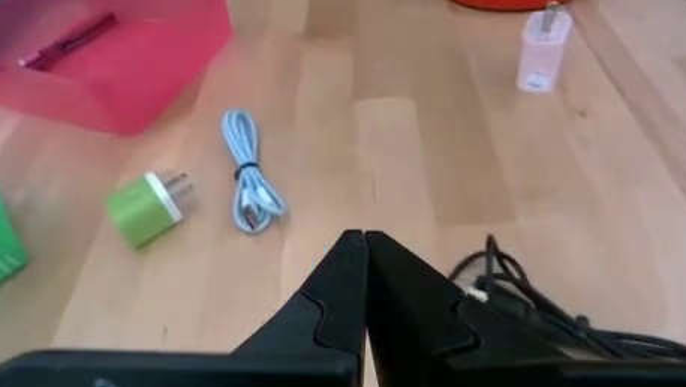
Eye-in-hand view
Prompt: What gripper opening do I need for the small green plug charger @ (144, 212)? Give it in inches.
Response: 1.5 in

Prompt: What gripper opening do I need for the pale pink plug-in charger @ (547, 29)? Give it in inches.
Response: 1.1 in

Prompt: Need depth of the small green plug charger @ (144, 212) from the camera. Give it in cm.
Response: 31.5 cm

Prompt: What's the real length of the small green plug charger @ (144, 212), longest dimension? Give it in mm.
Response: 55 mm

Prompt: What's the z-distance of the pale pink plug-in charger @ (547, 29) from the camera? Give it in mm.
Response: 335 mm

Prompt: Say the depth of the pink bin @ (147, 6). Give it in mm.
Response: 547 mm

